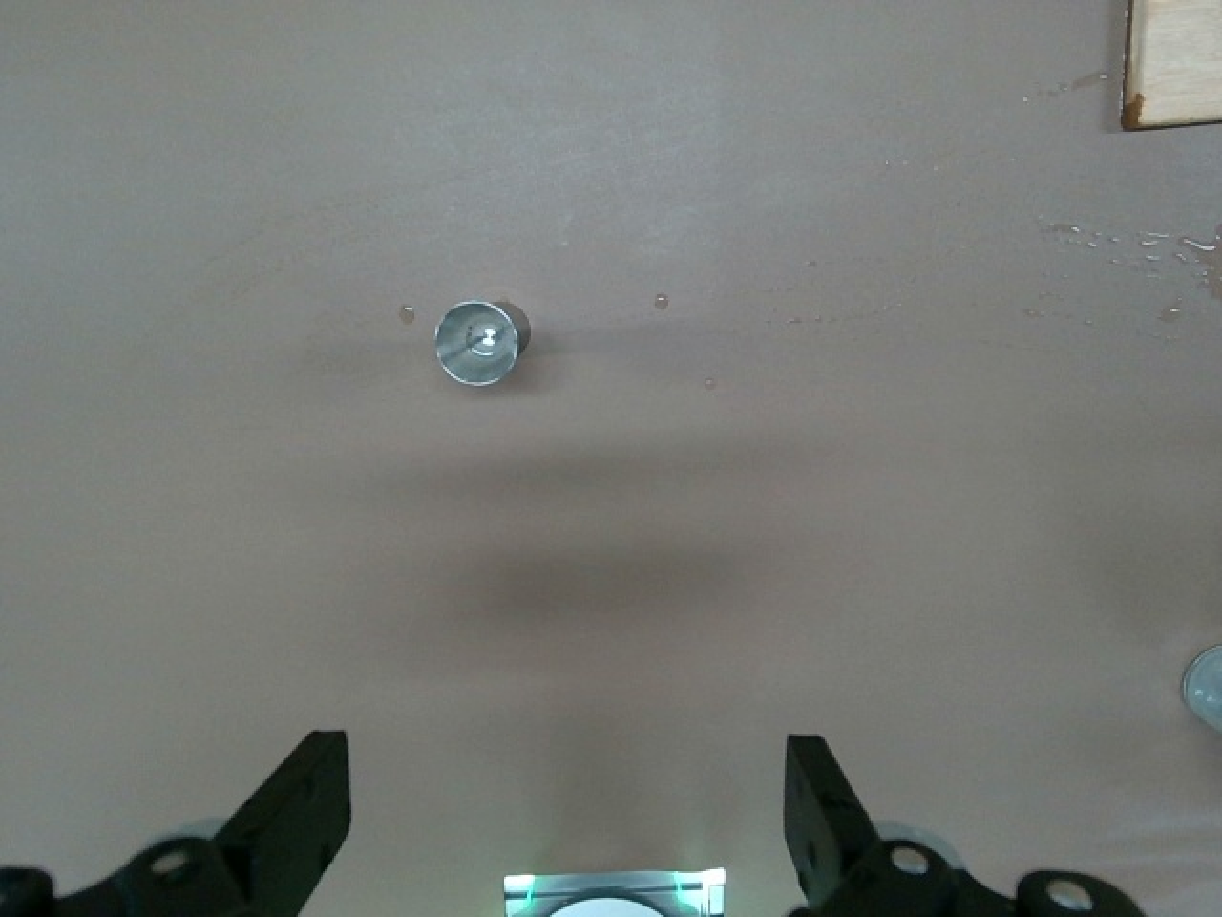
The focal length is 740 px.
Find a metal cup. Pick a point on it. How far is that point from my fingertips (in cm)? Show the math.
Where the fingertips would meet: pixel (571, 746), depth ≈ 16.4 cm
Metal cup: pixel (482, 339), depth ≈ 42.5 cm
Forward = object depth − fingertip depth = 42.5 − 16.4 = 26.1 cm
Right of the fingertips ≈ -6.8 cm
Down from the fingertips ≈ -13.6 cm
Total distance = √(forward² + right² + down²) = √(26.1² + (-6.8)² + (-13.6)²) = 30.2 cm
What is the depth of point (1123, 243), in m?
0.530
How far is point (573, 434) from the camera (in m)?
0.556
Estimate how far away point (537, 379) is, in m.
0.545
